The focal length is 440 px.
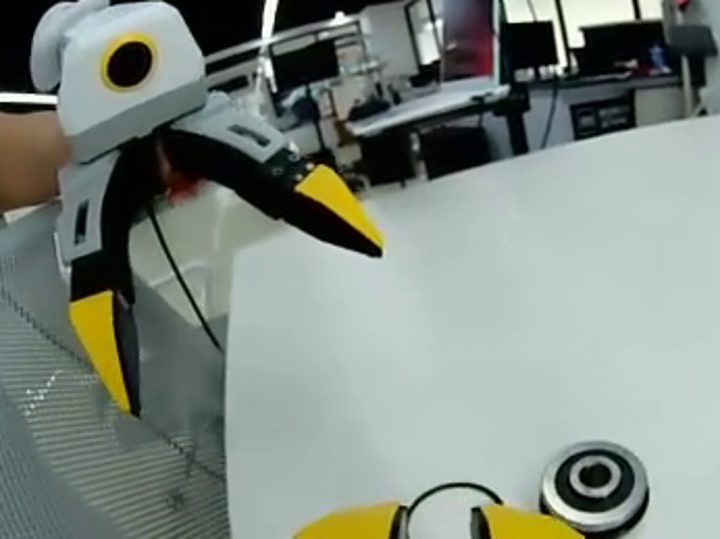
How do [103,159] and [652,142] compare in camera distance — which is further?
[652,142]

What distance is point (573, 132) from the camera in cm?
170.7

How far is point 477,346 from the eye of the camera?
0.859ft

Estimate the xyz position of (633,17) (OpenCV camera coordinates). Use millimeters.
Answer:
(1843, -1850, 2306)

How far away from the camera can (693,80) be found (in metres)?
1.573

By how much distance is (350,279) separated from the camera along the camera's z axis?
40.5cm

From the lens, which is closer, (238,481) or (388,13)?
(238,481)

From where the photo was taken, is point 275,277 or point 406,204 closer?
point 275,277

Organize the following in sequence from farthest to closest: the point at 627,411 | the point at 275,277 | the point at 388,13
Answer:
the point at 388,13 > the point at 275,277 > the point at 627,411

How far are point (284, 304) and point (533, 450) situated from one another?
270mm

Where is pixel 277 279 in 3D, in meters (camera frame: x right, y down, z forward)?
(-0.087, 0.011, 0.457)

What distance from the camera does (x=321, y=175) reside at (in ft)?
0.635

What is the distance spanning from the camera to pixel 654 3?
2082mm

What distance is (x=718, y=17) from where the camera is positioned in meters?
1.324

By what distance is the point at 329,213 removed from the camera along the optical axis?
0.186m

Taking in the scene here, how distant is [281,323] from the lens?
1.194ft

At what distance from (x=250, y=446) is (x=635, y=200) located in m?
0.427

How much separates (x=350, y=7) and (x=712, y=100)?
384.8 centimetres

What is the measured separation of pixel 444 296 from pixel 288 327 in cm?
12.8

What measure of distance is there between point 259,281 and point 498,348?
28.8 cm

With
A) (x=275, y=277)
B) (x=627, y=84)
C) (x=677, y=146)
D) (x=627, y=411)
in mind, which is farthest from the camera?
(x=627, y=84)

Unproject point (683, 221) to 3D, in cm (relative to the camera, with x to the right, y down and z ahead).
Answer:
(29.6, -4.8, 32.6)

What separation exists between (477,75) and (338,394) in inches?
25.05
